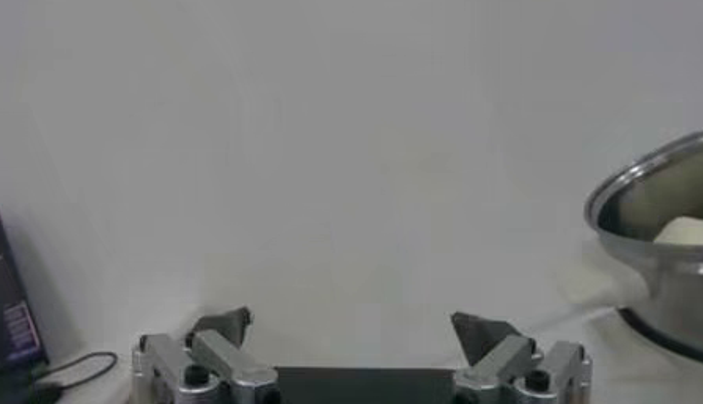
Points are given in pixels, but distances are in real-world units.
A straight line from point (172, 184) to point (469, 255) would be 43.0cm long.
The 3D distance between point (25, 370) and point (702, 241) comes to 86.5cm.
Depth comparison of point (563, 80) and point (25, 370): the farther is point (25, 370).
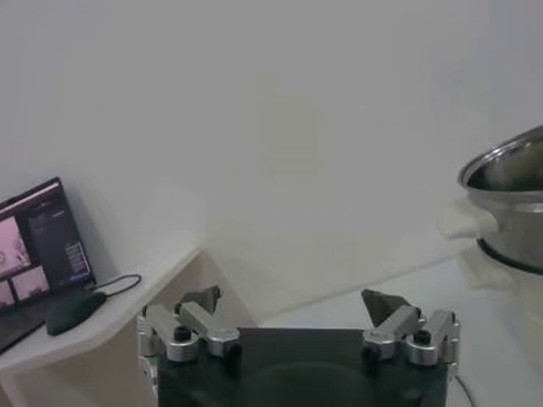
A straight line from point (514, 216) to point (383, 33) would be 45.6cm long.
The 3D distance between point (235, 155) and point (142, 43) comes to 29.2cm.
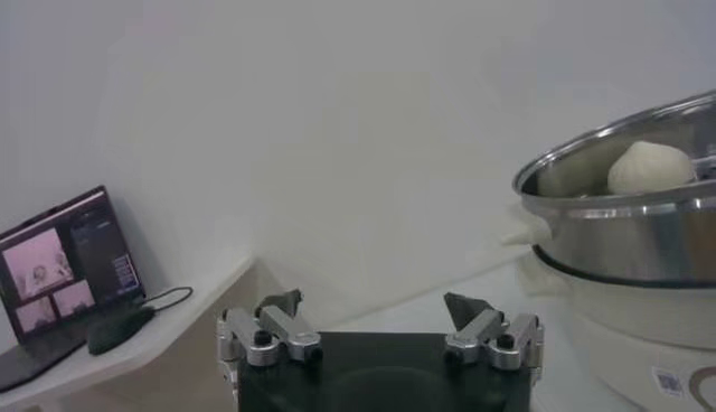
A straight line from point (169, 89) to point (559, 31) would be 72.9cm long.
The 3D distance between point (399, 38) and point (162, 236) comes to 63.8cm.
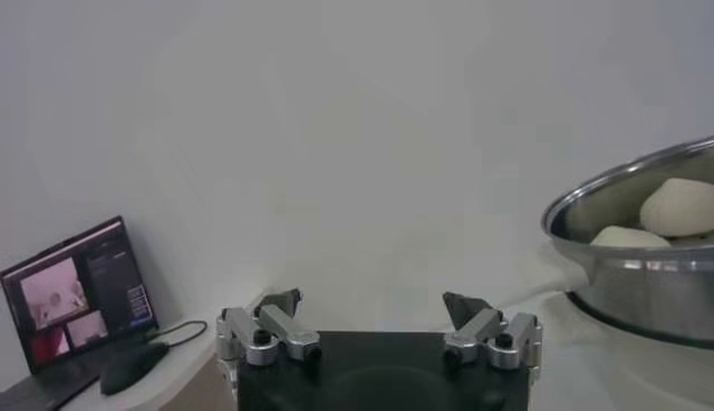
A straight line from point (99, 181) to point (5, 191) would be 26.3cm long.
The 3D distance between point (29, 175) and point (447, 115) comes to 93.2cm.
